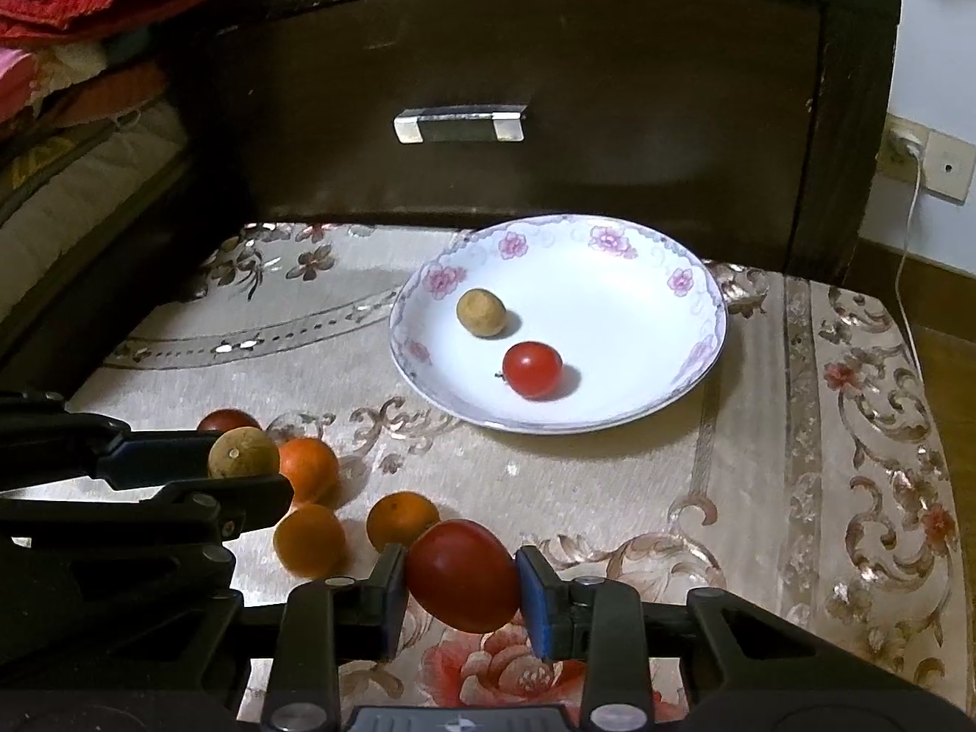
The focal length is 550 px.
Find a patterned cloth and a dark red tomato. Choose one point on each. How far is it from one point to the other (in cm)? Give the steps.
Patterned cloth: at (792, 483), depth ≈ 21.8 cm
Dark red tomato: at (461, 573), depth ≈ 12.7 cm
Gap across the image ≈ 15.2 cm
Depth gap = 21.8 − 12.7 = 9.1 cm
Distance = √(gap across the image² + depth gap²) = √(15.2² + 9.1²) = 17.7 cm
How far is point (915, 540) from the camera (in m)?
0.182
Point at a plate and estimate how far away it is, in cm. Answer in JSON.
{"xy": [633, 313], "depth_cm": 29.7}
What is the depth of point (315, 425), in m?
0.294
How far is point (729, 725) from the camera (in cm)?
5.1
